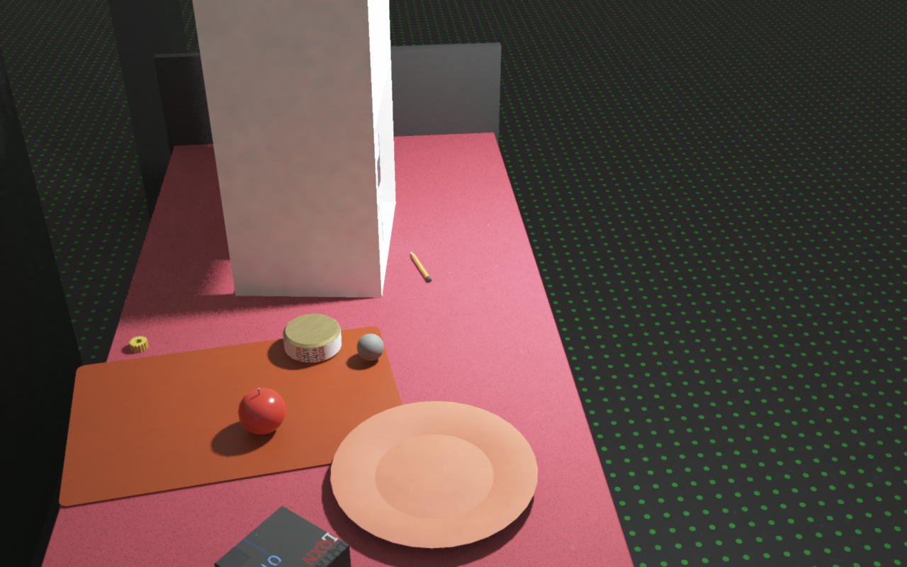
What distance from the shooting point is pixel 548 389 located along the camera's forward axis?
4.583ft

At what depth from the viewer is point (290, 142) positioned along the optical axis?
144.3 centimetres

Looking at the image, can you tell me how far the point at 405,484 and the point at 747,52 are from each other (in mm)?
3669

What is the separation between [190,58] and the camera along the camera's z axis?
1.969m

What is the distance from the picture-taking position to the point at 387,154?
179.5cm

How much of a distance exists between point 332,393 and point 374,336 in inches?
4.19

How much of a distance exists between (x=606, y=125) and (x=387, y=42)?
7.105ft

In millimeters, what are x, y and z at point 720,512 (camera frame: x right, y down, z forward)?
(563, 483, 2073)

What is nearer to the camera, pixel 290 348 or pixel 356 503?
pixel 356 503

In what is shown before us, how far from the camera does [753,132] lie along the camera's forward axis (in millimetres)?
3675

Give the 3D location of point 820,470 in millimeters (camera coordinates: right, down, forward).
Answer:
(815, 416, 2176)

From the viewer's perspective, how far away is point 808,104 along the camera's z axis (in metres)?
3.895

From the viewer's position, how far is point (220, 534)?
1.170m

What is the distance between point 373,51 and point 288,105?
1.073 feet

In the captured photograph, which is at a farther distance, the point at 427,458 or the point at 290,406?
the point at 290,406

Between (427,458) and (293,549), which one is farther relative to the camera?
(427,458)

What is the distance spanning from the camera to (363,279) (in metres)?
1.573
